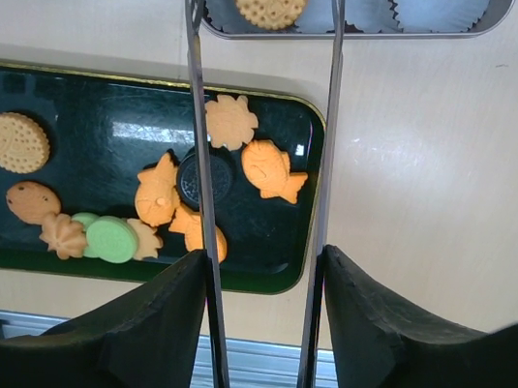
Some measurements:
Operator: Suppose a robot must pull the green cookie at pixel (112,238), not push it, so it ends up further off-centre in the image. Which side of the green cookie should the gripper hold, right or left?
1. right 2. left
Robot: 2
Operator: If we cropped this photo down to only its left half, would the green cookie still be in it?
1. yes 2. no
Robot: 1
